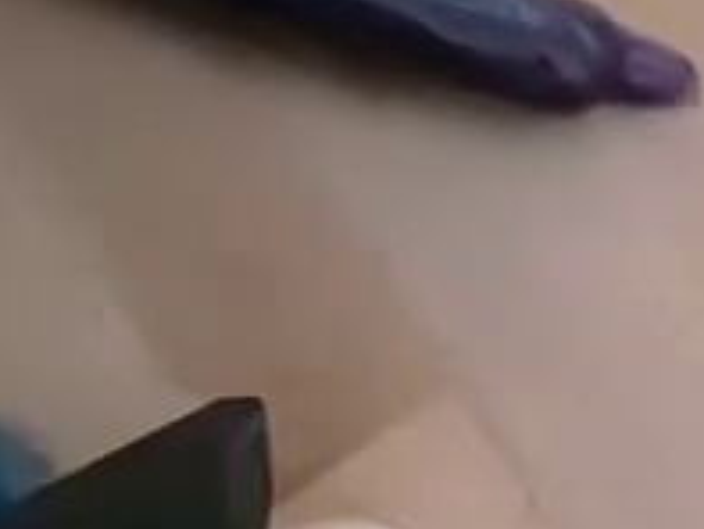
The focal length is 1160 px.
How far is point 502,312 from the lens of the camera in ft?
0.800

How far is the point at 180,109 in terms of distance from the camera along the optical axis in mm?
240

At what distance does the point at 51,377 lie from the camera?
23.9 centimetres

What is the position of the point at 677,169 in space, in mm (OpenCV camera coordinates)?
(71, -21, 246)

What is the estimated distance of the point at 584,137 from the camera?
0.803ft

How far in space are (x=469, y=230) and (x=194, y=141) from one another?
5.8 centimetres

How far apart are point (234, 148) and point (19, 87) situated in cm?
4.2

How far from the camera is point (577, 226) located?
0.804ft

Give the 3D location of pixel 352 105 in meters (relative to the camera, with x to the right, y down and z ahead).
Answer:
(0.001, -0.033, 0.242)

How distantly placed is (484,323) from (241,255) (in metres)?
0.052

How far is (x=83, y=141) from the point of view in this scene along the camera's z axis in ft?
0.784

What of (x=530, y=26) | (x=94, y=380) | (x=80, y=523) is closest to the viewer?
(x=80, y=523)

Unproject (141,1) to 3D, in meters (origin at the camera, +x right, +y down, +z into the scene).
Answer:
(-0.040, -0.052, 0.239)

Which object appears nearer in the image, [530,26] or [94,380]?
[530,26]

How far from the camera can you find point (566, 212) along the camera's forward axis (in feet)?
0.803

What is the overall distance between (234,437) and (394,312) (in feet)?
0.463

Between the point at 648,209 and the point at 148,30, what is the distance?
0.110 metres

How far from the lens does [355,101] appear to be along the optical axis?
242 millimetres

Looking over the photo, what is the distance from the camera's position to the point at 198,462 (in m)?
0.096

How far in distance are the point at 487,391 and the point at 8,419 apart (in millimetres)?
94

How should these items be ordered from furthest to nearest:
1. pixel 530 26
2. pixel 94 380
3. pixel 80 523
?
pixel 94 380, pixel 530 26, pixel 80 523
